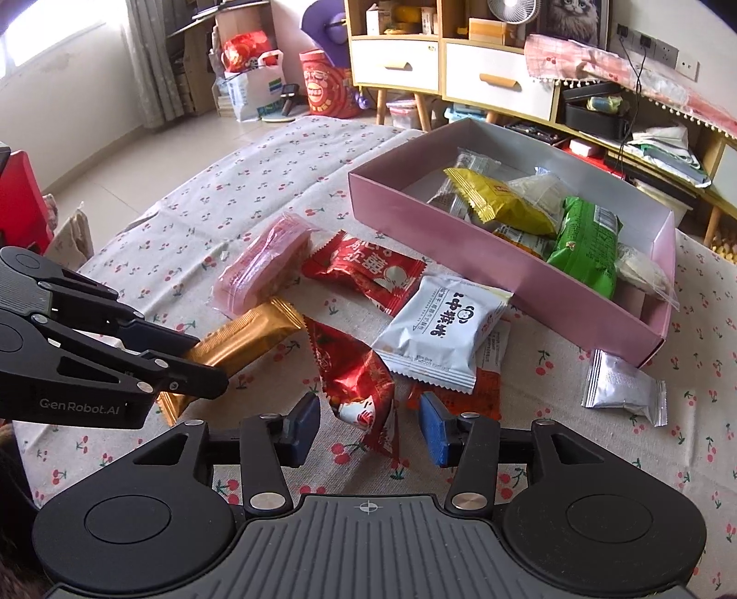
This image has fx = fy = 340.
Can you tell me whether the crumpled red packet at (357, 382) or the spot at pixel (530, 193) is closer to the camera?
Answer: The crumpled red packet at (357, 382)
is the spot at pixel (240, 275) behind the spot at pixel (190, 348) depth-wise
(Y/N)
Answer: Y
Please estimate how far the crumpled red packet at (357, 382) lies from the spot at pixel (180, 293). Round it.
Answer: 19 cm
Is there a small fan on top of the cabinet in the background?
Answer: Yes, there is.
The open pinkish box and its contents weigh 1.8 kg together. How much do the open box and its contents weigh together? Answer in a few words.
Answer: 1.8 kg
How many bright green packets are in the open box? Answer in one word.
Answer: One
The spot at pixel (215, 159): less than 90 cm from camera? (Y/N)
Answer: N
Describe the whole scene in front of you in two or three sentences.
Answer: A table covered with a white cherry-print cloth holds an open pinkish box with several wrapped packets inside, and more wrapped packets lie on the cloth around it. Black gripper parts are visible in the foreground and at the left. Behind the table are a wooden cabinet with white drawers and some bags on the floor.
